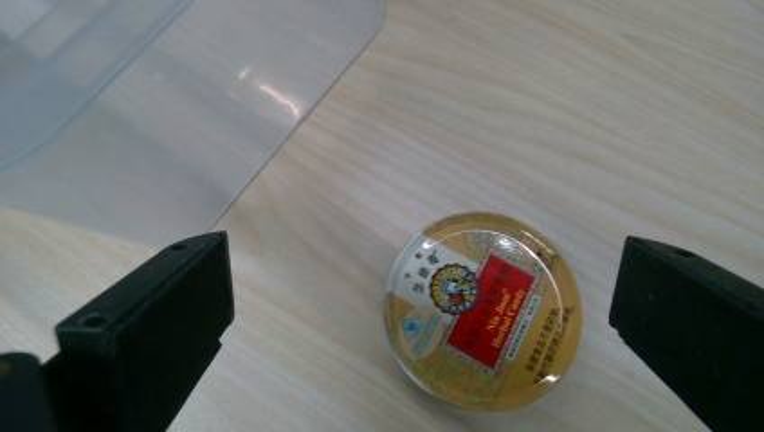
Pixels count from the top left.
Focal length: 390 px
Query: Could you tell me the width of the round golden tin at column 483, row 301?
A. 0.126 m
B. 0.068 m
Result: B.
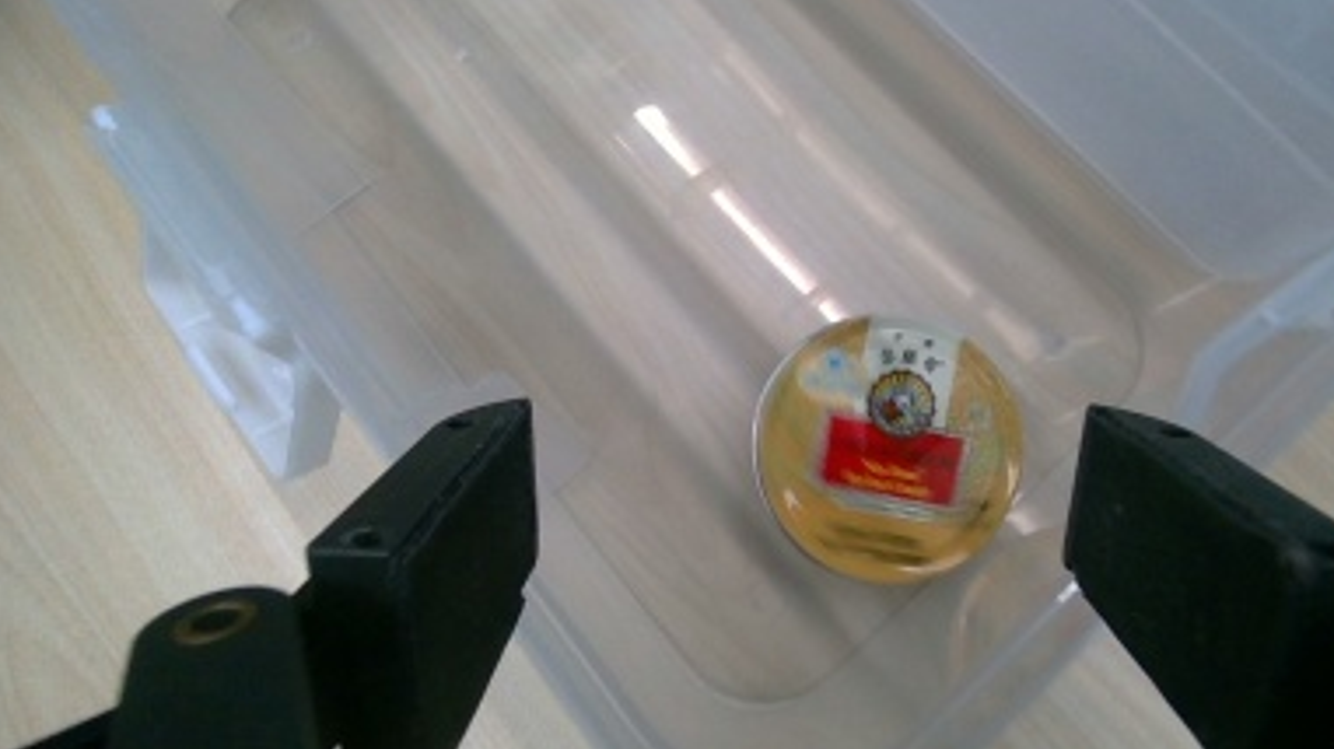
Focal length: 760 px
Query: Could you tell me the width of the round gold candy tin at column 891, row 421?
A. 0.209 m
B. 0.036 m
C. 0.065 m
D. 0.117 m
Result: C.
